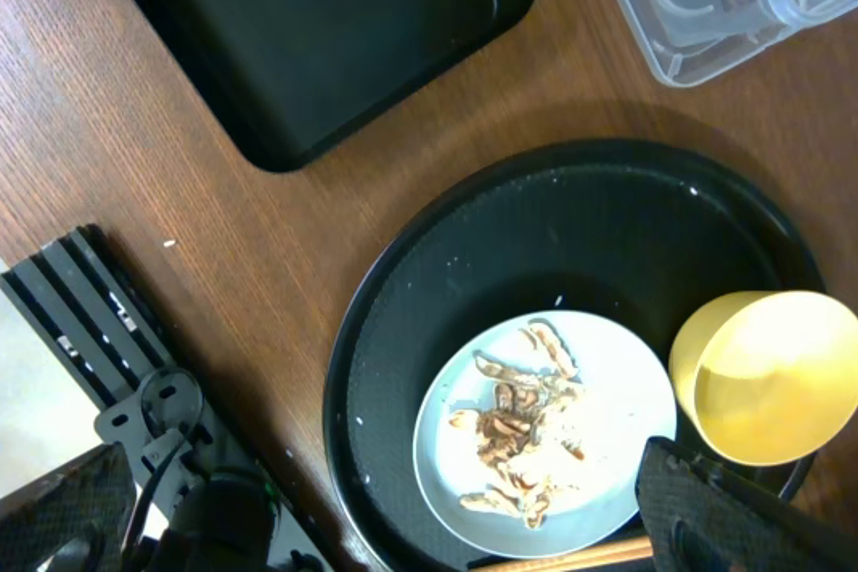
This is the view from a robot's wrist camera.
From the lens, the bowl @ [772, 352] is about 36.8 cm away.
The TCP must translate sideways to align with the bowl @ [772, 352], by 27.2 cm to the right.
